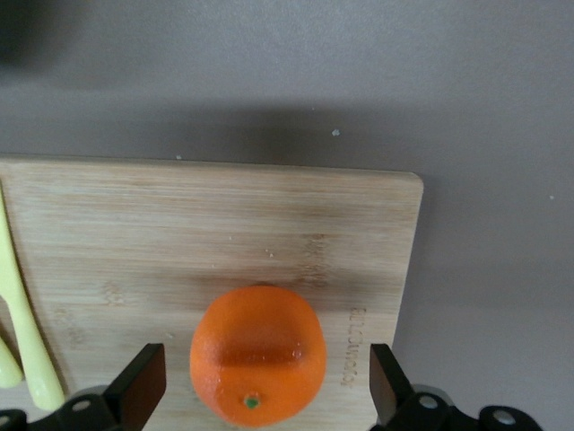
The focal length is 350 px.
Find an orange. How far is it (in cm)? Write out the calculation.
Location: (258, 351)
Endpoints: (190, 356), (326, 356)
Apparent span = 326 - 190 = 136 px
Real span ≈ 7.1 cm
Distance from the camera = focal length * real span / apparent span = 350 * 7.1 / 136 = 18.3 cm
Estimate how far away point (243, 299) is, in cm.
18.7
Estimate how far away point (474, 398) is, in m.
0.26
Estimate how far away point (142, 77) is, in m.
0.18
